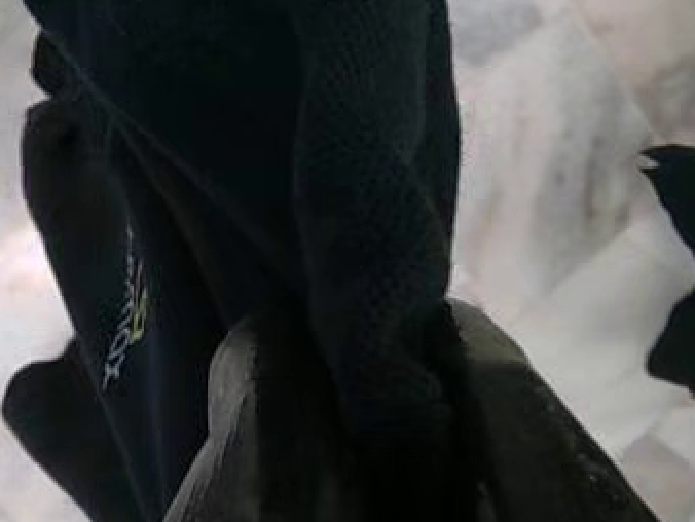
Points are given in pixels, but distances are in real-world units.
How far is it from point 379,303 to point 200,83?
1.49 inches

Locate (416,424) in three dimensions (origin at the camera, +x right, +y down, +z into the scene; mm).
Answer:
(5, 13, 65)

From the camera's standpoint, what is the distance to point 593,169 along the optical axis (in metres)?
1.084

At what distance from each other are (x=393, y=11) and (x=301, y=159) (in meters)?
0.016

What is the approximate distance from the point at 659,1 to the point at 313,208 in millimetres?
1111

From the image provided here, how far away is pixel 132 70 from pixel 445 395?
0.057 m

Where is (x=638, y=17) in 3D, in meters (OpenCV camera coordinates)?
(0.343, -0.290, 1.066)

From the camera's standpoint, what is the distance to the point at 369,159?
0.235 ft

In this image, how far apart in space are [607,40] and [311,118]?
1.058 m

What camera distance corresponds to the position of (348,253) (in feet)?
0.229

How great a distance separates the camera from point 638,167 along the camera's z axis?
1111 millimetres

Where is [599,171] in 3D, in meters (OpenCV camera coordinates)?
(0.306, -0.109, 1.089)

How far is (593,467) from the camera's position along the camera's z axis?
6.4cm

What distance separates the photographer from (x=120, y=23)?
97mm

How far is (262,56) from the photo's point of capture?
0.085m

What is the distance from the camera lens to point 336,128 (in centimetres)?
7.3

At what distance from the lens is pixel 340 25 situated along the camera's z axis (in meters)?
0.076
